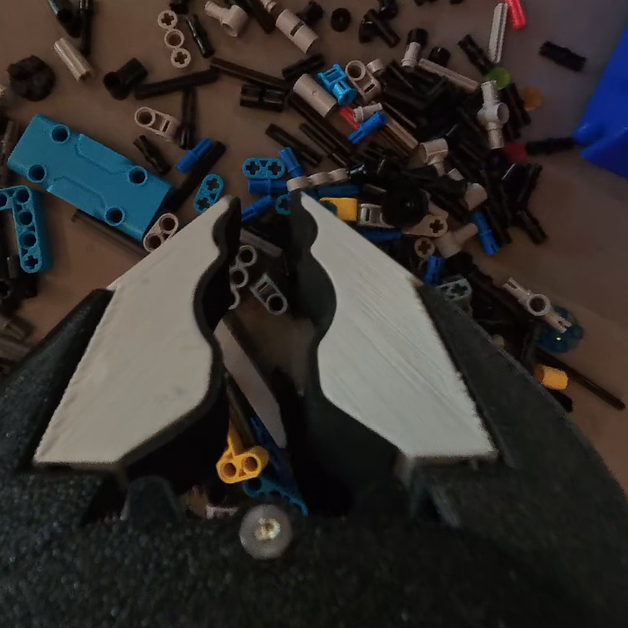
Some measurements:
- Report the depth value at pixel (529, 455). Reply in plain English.
- The depth is 7.0 cm.
- Report the depth value at pixel (68, 147). Reply in plain English.
- The depth is 14.5 cm.
- Report the depth value at pixel (77, 65). Reply in plain English.
- The depth is 14.3 cm.
